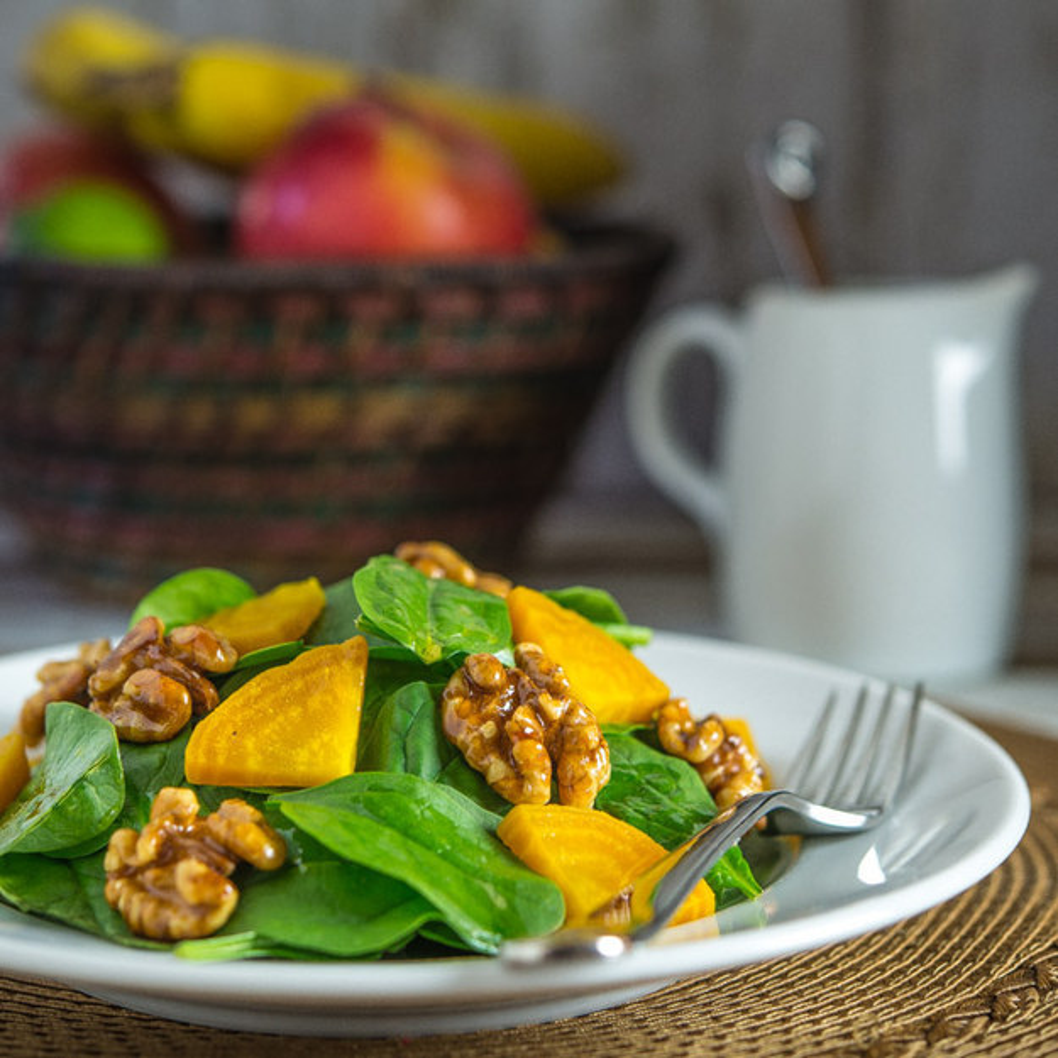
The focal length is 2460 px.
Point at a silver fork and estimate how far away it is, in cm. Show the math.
Pixel: (816, 806)
Edges: (515, 965), (921, 701)
Apparent span = √((921 − 515)² + (965 − 701)²) = 484 px
Real span ≈ 10.8 cm
Distance from the camera = focal length × real span / apparent span = 2460 × 10.8 / 484 = 54.9 cm
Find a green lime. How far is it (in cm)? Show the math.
Pixel: (90, 225)
Edges: (11, 222), (165, 229)
Apparent span = √((165 − 11)² + (229 − 222)²) = 154 px
Real span ≈ 5.2 cm
Distance from the camera = focal length × real span / apparent span = 2460 × 5.2 / 154 = 83.1 cm
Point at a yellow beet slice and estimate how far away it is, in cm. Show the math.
Pixel: (589, 857)
Edges: (501, 821), (715, 908)
Apparent span = √((715 − 501)² + (908 − 821)²) = 231 px
Real span ≈ 4.6 cm
Distance from the camera = focal length × real span / apparent span = 2460 × 4.6 / 231 = 49.0 cm
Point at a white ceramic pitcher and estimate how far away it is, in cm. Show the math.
Pixel: (857, 468)
Edges: (759, 292), (972, 677)
Apparent span = √((972 − 759)² + (677 − 292)²) = 440 px
Real span ≈ 13.7 cm
Distance from the camera = focal length × real span / apparent span = 2460 × 13.7 / 440 = 76.6 cm
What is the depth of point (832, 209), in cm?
97.8
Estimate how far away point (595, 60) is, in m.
0.983
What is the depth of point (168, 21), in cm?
100.3
